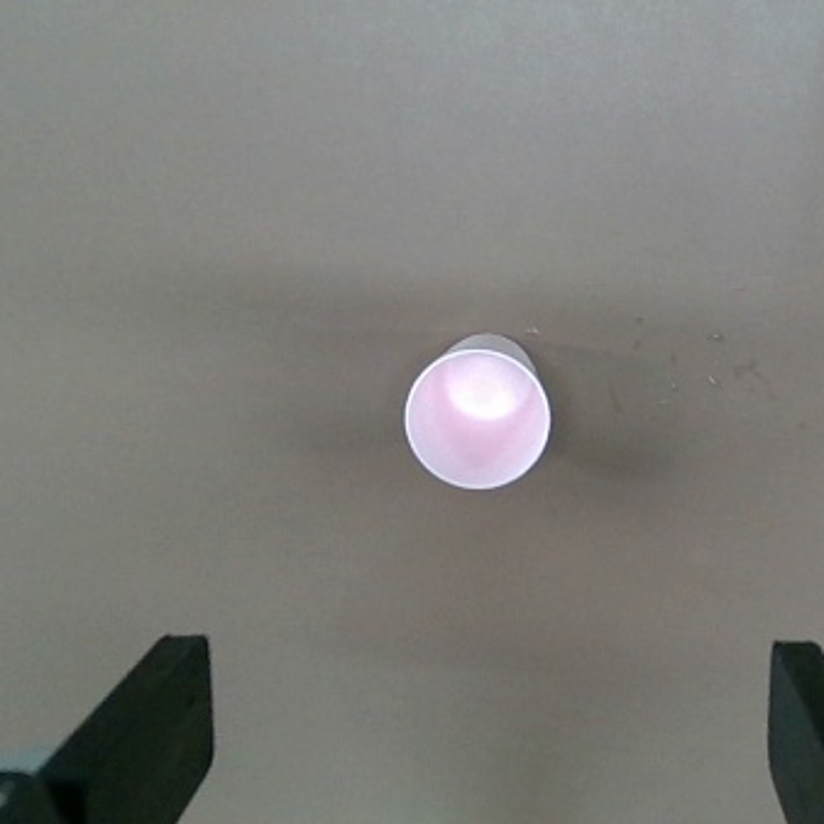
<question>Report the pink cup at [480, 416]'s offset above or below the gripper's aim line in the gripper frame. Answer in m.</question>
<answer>Down: 0.043 meters.</answer>
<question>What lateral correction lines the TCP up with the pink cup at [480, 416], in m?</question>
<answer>Left: 0.036 meters.</answer>
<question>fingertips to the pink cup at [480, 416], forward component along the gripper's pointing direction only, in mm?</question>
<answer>411 millimeters.</answer>
